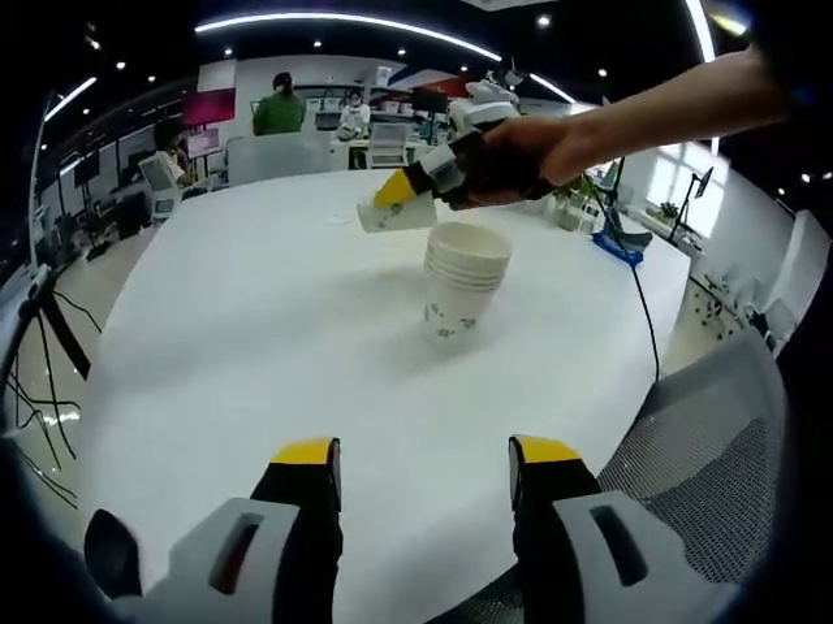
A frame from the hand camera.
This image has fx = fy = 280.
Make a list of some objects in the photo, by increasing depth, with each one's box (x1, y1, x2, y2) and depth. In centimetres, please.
green potted plant: [553, 174, 597, 231], 70.1 cm
gray mesh chair: [226, 133, 332, 187], 78.7 cm
gray mesh chair: [367, 124, 410, 169], 257.5 cm
computer monitor: [411, 88, 449, 113], 308.6 cm

